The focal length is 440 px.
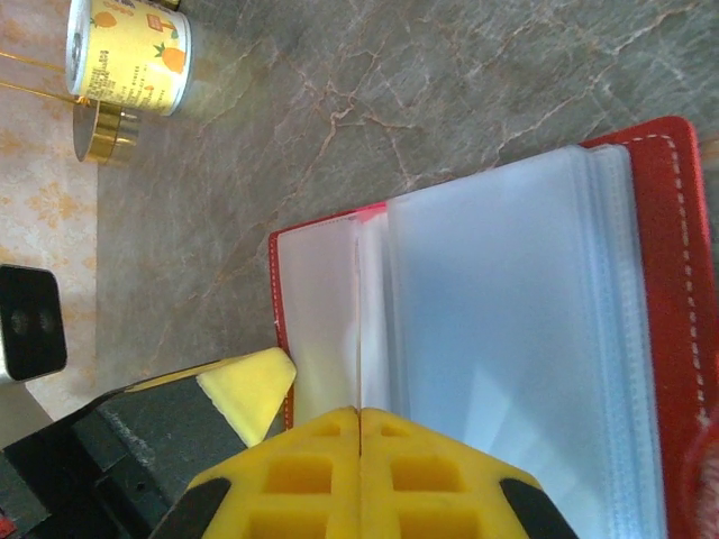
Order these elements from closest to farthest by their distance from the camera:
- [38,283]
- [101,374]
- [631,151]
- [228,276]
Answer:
1. [631,151]
2. [38,283]
3. [228,276]
4. [101,374]

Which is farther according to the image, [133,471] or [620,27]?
[133,471]

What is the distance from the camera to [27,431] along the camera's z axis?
15.2 cm

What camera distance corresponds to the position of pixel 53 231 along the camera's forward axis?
1.801 feet

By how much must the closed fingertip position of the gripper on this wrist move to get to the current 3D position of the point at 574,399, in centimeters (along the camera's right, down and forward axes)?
(4.6, -0.6, 0.2)

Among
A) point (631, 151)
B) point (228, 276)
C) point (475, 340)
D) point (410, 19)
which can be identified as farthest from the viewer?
point (228, 276)

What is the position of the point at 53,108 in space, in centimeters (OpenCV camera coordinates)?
(-40.0, -20.3, 55.9)

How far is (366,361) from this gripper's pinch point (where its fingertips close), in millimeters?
55

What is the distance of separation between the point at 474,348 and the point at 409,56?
101 mm

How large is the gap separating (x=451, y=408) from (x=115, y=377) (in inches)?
16.23

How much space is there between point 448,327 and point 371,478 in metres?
0.063

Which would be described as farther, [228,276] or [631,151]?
[228,276]

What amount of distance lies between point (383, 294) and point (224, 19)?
219 mm

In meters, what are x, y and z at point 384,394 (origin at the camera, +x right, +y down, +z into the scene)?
(0.007, 0.041, 0.141)

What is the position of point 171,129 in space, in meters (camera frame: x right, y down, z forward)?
(-0.144, -0.102, 0.326)

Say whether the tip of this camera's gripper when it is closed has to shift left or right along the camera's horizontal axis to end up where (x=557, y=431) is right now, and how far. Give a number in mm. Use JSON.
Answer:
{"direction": "right", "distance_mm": 43}

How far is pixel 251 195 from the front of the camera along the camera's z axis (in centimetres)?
23.1

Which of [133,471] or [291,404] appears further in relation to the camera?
[291,404]

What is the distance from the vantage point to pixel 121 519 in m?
0.151

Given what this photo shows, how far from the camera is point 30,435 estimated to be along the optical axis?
0.139m

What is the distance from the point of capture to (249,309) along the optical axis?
0.227 m

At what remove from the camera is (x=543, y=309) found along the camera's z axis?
10.0cm

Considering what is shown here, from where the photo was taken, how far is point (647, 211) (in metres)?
0.090

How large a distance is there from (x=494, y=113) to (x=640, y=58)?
0.037 metres

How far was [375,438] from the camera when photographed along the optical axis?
0.076m

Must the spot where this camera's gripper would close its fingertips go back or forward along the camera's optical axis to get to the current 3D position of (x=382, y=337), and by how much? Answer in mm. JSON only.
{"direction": "forward", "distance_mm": 48}

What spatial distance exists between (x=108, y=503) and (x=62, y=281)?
0.500 metres
